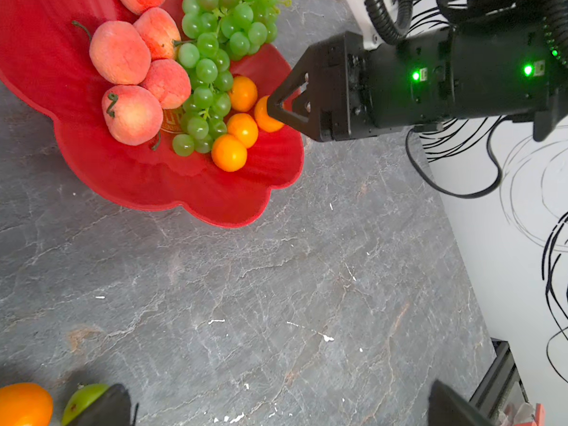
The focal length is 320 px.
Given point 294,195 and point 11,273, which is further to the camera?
point 294,195

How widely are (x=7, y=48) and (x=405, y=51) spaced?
24.6cm

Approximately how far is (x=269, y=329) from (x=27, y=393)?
0.600ft

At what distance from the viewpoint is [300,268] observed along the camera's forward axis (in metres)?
0.350

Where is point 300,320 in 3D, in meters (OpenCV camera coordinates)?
(0.017, 0.104, 0.330)

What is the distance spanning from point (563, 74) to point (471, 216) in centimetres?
53.7

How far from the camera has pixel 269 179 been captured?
298 millimetres

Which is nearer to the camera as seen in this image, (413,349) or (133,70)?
(133,70)

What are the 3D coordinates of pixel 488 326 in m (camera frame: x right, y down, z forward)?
(0.419, 0.218, 0.663)

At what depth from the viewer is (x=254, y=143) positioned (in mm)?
330

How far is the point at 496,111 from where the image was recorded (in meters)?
0.195

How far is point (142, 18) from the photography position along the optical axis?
262 mm

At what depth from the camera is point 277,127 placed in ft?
1.066

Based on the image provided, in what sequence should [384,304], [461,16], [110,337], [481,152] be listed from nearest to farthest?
[461,16] → [110,337] → [384,304] → [481,152]

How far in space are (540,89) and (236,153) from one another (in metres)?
0.215

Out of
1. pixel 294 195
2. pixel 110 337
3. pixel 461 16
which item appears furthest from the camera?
pixel 294 195

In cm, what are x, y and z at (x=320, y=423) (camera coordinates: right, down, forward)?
(3.5, 19.1, 31.0)

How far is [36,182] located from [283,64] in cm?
24.9

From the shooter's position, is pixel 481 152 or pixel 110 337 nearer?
pixel 110 337

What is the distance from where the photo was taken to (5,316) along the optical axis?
0.618 feet

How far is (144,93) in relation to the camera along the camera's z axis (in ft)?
0.796

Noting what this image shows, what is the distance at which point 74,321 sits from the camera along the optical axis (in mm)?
209

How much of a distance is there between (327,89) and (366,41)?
0.144ft
